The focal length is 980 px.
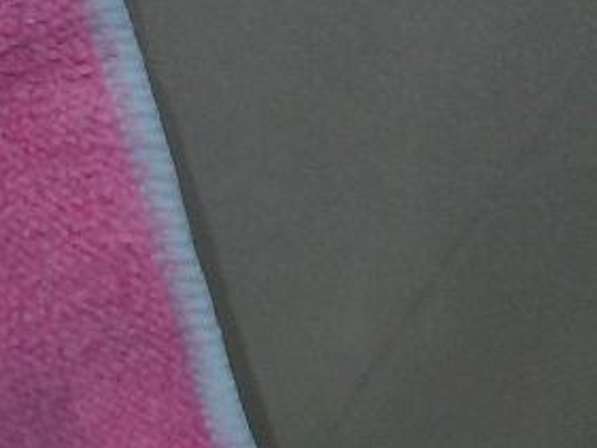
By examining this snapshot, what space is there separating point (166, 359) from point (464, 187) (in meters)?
0.055

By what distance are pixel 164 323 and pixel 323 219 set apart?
3.1cm

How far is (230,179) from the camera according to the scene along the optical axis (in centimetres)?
15.8

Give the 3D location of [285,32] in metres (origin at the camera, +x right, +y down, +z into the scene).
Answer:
(-0.002, -0.030, 0.154)

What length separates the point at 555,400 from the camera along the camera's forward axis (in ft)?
0.518

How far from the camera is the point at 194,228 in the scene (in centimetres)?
16.0

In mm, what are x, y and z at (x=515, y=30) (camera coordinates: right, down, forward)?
(32, -29, 151)

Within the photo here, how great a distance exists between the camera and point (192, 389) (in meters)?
0.163

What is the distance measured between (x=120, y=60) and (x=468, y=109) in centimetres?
5.5

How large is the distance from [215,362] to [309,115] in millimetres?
43

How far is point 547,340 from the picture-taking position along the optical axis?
0.514ft

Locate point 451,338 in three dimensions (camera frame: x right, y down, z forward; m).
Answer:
(0.023, 0.018, 0.158)

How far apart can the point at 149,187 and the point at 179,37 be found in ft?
0.082

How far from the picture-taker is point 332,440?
162 millimetres

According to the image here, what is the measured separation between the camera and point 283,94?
15.5 centimetres

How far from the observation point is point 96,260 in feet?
0.525

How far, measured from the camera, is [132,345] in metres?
0.162

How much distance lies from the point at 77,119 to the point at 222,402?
2.05 inches
